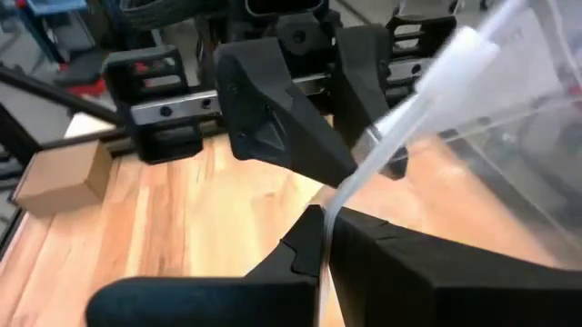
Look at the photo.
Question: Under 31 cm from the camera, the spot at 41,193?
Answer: no

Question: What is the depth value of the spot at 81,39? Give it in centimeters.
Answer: Relative to the camera, the spot at 81,39 sits at a depth of 207.7 cm.

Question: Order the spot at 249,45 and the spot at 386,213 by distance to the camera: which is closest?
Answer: Looking at the spot at 249,45 and the spot at 386,213, what sits nearer the lens is the spot at 249,45.

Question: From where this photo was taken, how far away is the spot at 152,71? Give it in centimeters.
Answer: The z-distance from the camera to the spot at 152,71 is 14.5 cm.

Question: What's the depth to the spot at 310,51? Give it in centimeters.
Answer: In camera coordinates, the spot at 310,51 has a depth of 15.5 cm.

